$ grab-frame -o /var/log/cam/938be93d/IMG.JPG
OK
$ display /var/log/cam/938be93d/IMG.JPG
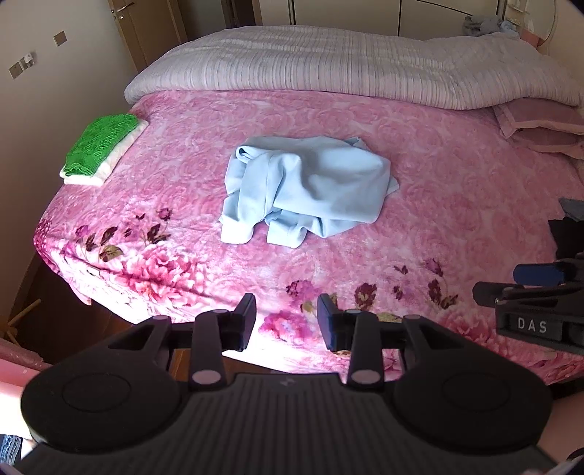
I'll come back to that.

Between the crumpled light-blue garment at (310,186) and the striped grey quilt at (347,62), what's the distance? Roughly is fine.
Measured point to point, the crumpled light-blue garment at (310,186) and the striped grey quilt at (347,62) are 61 cm apart.
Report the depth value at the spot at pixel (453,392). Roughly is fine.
The z-distance from the camera to the spot at pixel (453,392) is 5 cm.
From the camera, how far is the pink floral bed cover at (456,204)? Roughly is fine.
The camera sees the pink floral bed cover at (456,204) at a depth of 59 cm.
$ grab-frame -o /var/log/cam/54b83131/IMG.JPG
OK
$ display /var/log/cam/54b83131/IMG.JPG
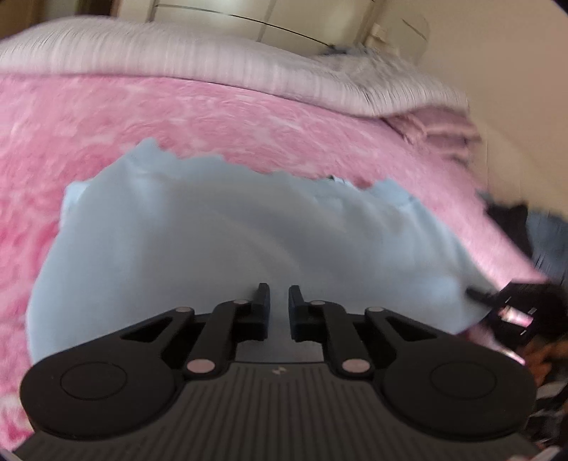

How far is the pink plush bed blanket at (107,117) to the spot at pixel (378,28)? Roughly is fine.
The distance of the pink plush bed blanket at (107,117) from the spot at pixel (378,28) is about 220 cm.
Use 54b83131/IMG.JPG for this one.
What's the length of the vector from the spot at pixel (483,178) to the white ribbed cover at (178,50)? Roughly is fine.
The straight-line distance between the spot at pixel (483,178) and the white ribbed cover at (178,50) is 126 cm.
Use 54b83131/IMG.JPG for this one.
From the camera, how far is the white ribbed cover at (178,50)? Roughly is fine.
Along the camera's viewing axis, the white ribbed cover at (178,50) is 53 cm out.
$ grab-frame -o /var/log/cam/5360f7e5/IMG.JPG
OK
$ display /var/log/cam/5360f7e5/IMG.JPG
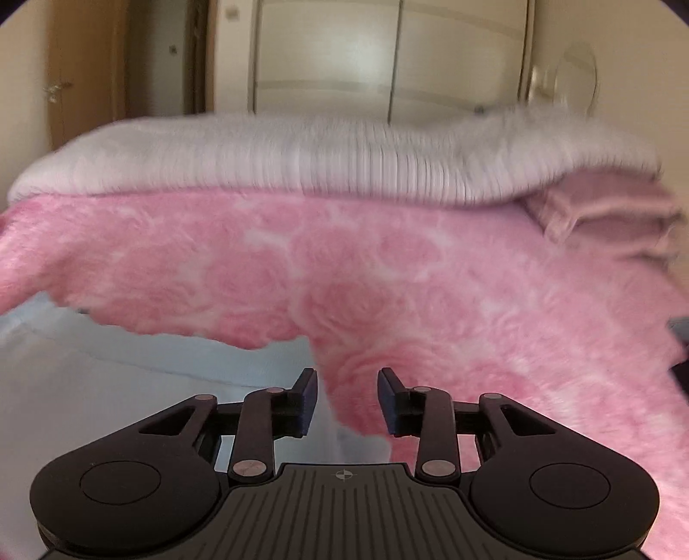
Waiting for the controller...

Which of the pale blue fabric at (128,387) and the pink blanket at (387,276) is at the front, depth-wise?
Comparing how far the pale blue fabric at (128,387) and the pink blanket at (387,276) are from the camera, the nearer is the pale blue fabric.
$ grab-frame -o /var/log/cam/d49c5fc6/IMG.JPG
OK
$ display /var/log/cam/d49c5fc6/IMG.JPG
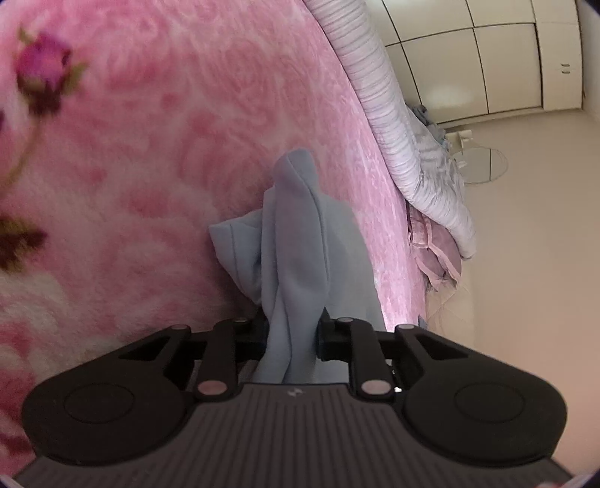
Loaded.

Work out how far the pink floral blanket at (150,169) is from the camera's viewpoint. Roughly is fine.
From where the picture was taken, the pink floral blanket at (150,169) is about 15 cm away.
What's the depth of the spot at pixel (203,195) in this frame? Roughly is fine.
Measured from the camera, the spot at pixel (203,195) is 18 cm away.
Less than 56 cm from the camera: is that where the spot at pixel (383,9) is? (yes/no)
no
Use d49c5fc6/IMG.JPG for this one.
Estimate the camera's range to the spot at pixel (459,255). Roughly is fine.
The distance from the camera to the spot at pixel (459,255) is 119 cm.
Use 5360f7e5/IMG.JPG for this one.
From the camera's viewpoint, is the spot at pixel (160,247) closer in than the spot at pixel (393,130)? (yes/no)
yes
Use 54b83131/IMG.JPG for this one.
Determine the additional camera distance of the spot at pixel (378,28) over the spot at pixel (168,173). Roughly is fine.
From the viewpoint, the spot at pixel (378,28) is farther than the spot at pixel (168,173) by approximately 135 cm.
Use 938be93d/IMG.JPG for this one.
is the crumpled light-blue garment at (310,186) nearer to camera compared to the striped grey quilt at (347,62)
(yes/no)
yes
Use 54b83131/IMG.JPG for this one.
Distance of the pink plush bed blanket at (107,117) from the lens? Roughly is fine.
The depth of the pink plush bed blanket at (107,117) is 35 cm.
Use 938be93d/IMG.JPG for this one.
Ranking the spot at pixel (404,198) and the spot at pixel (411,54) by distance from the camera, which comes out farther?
Between the spot at pixel (404,198) and the spot at pixel (411,54), the greater distance from the camera belongs to the spot at pixel (411,54).
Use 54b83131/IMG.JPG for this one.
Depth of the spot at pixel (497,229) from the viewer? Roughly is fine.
The spot at pixel (497,229) is at a depth of 59 cm.
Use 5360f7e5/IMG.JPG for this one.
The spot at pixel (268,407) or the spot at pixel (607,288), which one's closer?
Weighing the spot at pixel (607,288) against the spot at pixel (268,407) for camera distance, the nearer is the spot at pixel (268,407).
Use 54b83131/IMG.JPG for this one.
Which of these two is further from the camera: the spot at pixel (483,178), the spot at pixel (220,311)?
Comparing the spot at pixel (220,311) and the spot at pixel (483,178), the more distant object is the spot at pixel (483,178).
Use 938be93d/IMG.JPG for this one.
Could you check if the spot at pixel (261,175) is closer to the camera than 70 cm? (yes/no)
yes
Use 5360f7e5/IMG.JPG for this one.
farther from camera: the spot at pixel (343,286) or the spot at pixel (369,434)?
Of the spot at pixel (343,286) and the spot at pixel (369,434), the more remote from the camera is the spot at pixel (343,286).
